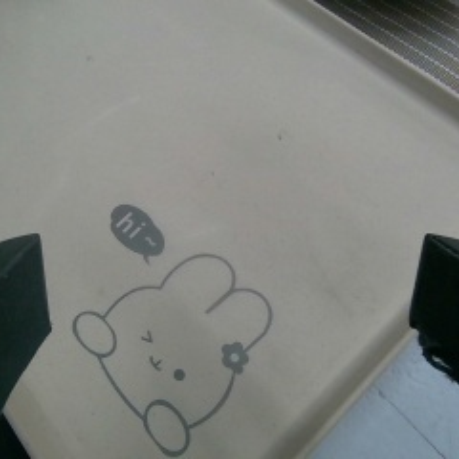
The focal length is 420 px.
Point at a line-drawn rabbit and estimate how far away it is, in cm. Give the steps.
Pixel: (173, 360)
Endpoints: (117, 394), (254, 291)
Apparent span = sqrt((254 - 117)**2 + (394 - 291)**2) = 171 px
Actual span ~ 7.2 cm
Depth = focal length * actual span / apparent span = 420 * 7.2 / 171 = 17.7 cm
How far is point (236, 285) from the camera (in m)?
0.186
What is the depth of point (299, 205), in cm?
20.5
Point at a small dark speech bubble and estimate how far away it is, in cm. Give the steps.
Pixel: (136, 230)
Endpoints: (123, 244), (149, 218)
Apparent span = sqrt((149 - 123)**2 + (244 - 218)**2) = 37 px
Actual span ~ 1.7 cm
Depth = focal length * actual span / apparent span = 420 * 1.7 / 37 = 19.3 cm
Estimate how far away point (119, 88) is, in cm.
24.0
